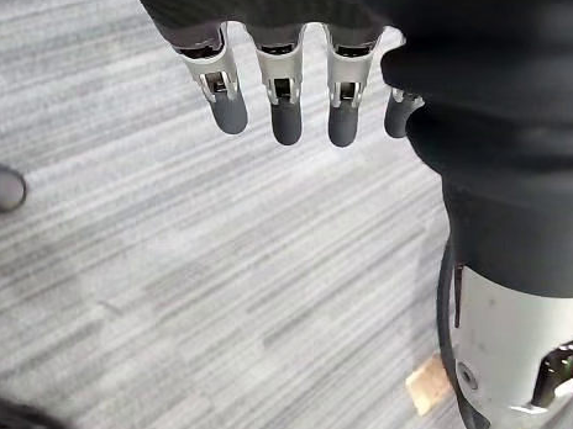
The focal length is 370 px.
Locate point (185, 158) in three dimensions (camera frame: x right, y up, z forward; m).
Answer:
(-0.144, 0.082, 0.567)

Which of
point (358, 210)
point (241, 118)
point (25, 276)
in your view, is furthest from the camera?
point (358, 210)

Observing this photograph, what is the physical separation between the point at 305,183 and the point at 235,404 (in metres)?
0.386

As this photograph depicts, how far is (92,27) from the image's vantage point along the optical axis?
52.5 cm

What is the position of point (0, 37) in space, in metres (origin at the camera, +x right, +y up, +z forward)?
(-0.335, 0.209, 0.487)

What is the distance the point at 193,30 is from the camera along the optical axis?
103 mm

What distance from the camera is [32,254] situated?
50.2 centimetres

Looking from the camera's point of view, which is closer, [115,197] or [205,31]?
[205,31]

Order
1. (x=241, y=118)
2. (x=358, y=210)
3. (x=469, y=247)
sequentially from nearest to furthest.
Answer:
(x=469, y=247) < (x=241, y=118) < (x=358, y=210)

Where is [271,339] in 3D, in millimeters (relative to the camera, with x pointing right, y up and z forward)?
(-24, -212, 629)

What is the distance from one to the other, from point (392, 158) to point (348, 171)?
0.108 m

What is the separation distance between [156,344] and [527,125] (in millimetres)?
587

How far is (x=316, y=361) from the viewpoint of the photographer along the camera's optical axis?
670 mm

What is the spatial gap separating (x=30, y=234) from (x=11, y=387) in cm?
19.3

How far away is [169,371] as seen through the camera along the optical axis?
0.568 metres

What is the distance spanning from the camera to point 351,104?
174 mm

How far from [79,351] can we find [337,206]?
445 mm

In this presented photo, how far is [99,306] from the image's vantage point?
532mm

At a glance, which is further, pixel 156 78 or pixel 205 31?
pixel 156 78

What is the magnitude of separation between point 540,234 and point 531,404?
0.191 feet

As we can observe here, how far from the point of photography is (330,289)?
67.4 cm

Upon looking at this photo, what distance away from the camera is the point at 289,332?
2.110 feet
